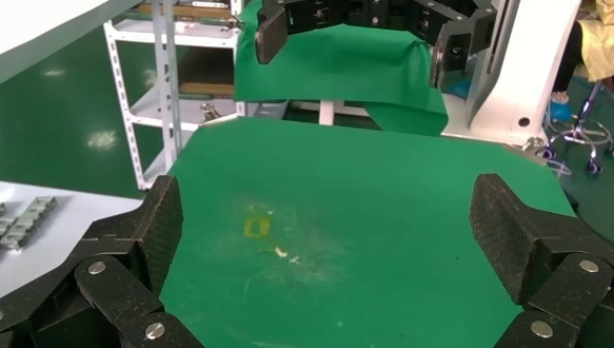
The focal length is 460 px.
(1) What's the distance from my viewpoint to the spot at (7, 274) (feet)? Roughly is fine. Answer in JSON.
Solution: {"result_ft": 2}
(2) camera to the spot at (41, 137) distance pls
(Unit: feet) Roughly is fine. Answer in JSON.
Solution: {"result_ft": 7}
(3) Quick one: the spot at (493, 219) nearer the lens than the spot at (222, 16)? Answer in JSON.
Solution: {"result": true}
(4) Figure out whether the spot at (95, 71) or the spot at (575, 152) is nearer the camera. Answer in JSON.
Solution: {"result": "spot at (575, 152)"}
